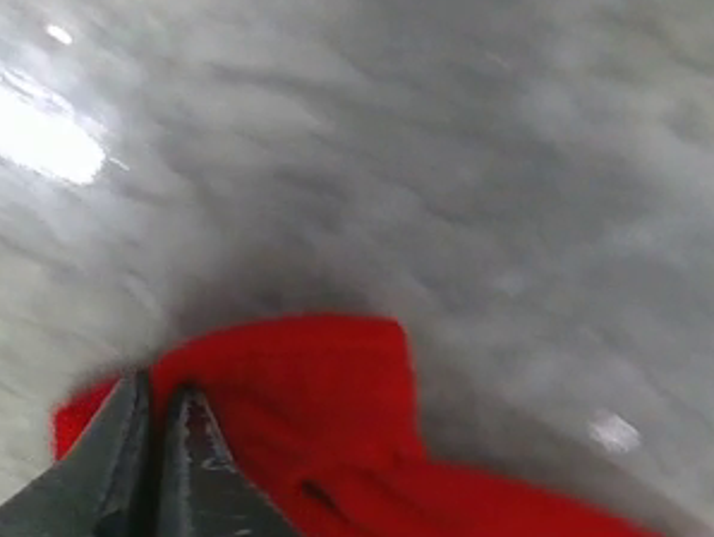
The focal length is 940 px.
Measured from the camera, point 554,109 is 14.4 cm away.
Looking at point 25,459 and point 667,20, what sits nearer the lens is point 667,20.
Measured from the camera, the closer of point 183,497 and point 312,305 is point 183,497.
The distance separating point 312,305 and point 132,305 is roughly 3.0 cm.
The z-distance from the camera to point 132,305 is 15.1 cm.
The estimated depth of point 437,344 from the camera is 15.9 cm.
